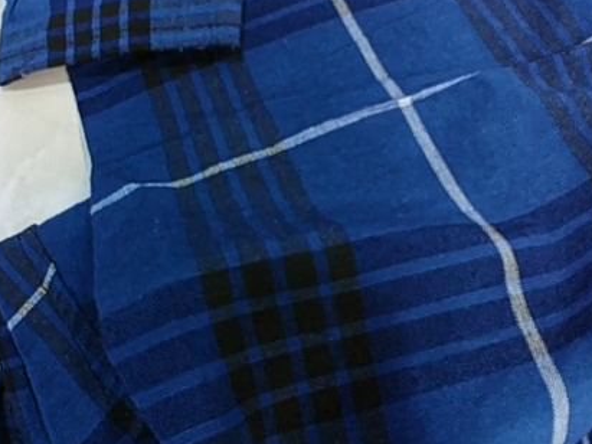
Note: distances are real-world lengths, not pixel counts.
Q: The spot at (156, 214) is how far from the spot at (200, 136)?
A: Around 30 mm
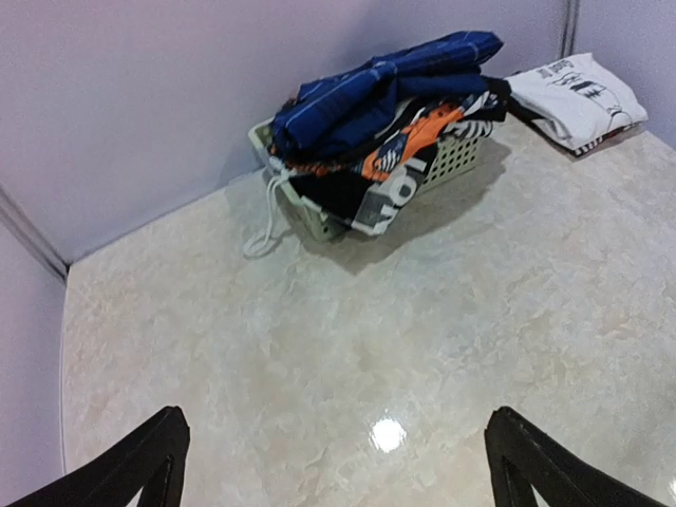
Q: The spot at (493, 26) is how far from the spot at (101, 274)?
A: Around 838 mm
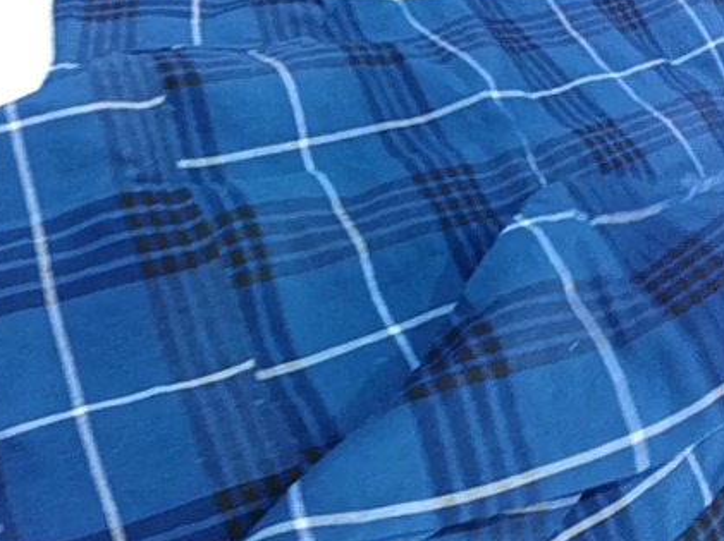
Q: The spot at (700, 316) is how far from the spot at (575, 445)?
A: Around 82 mm
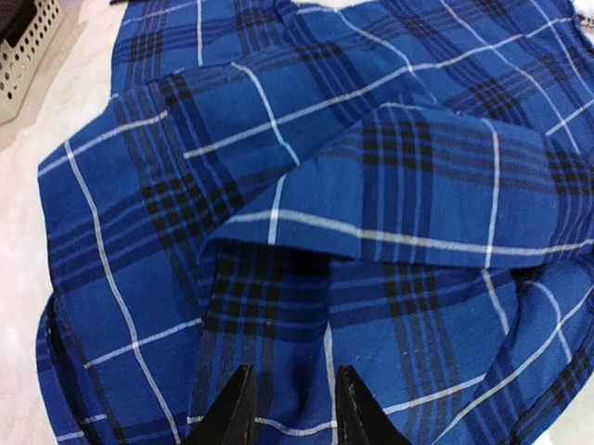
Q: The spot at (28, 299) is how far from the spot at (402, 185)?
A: Around 261 mm
